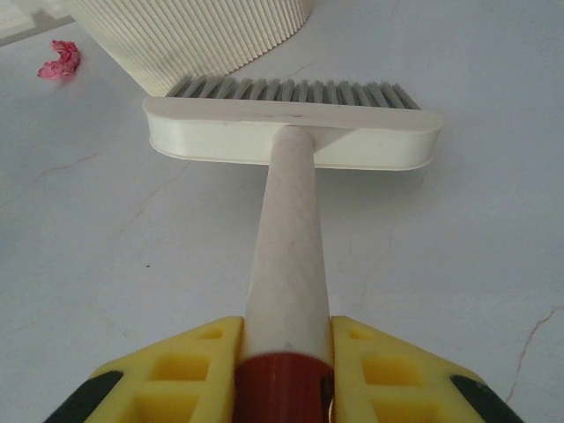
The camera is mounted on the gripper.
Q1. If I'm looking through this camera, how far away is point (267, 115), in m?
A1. Approx. 0.166 meters

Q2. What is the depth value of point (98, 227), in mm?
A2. Approx. 294 millimeters

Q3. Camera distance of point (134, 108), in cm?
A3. Approx. 36.1 centimeters

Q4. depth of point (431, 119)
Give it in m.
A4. Approx. 0.169 meters

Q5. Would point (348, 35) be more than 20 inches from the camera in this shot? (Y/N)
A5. N

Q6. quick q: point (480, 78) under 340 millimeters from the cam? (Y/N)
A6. Y

